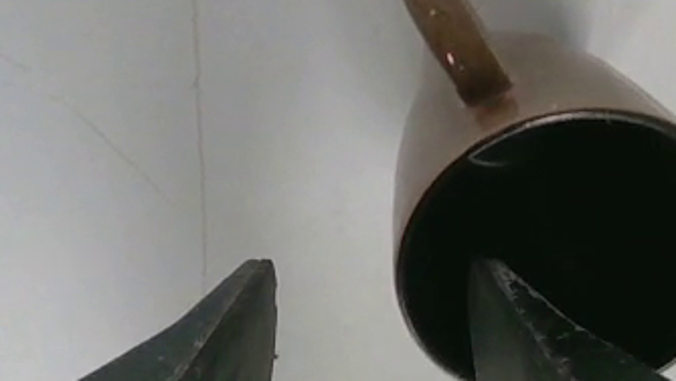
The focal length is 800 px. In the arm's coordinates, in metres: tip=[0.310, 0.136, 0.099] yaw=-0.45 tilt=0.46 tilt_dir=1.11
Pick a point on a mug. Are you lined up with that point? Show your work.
Mug: pixel (541, 165)
Spot straight below the gripper: (373, 122)
Offset right in the picture ~ 0.044 m
Offset up in the picture ~ -0.003 m
Picture right, in the arm's axes = (cos(yaw), sin(yaw)) = (cos(-0.45), sin(-0.45)) = (0.900, -0.435)
Picture up, in the arm's axes = (-sin(yaw), cos(yaw)) = (0.435, 0.900)
Move = offset right * picture right + offset up * picture up = 0.044 * (0.900, -0.435) + (-0.003) * (0.435, 0.900) = (0.038, -0.022) m
New position = tip + move = (0.310, 0.136) + (0.038, -0.022) = (0.348, 0.114) m
Distance to move = sqrt(0.038**2 + (-0.022)**2) = 0.044 m
Lined up (within 0.02 m)? 0.044 >= 0.02, so no
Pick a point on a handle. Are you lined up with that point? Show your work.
Handle: pixel (446, 19)
Spot straight below the gripper: (373, 122)
Offset right in the picture ~ 0.015 m
Offset up in the picture ~ 0.045 m
Picture right, in the arm's axes = (cos(yaw), sin(yaw)) = (cos(-0.45), sin(-0.45)) = (0.900, -0.435)
Picture up, in the arm's axes = (-sin(yaw), cos(yaw)) = (0.435, 0.900)
Move = offset right * picture right + offset up * picture up = 0.015 * (0.900, -0.435) + 0.045 * (0.435, 0.900) = (0.033, 0.034) m
New position = tip + move = (0.310, 0.136) + (0.033, 0.034) = (0.343, 0.170) m
Distance to move = sqrt(0.033**2 + 0.034**2) = 0.047 m
Lined up (within 0.02 m)? 0.047 >= 0.02, so no
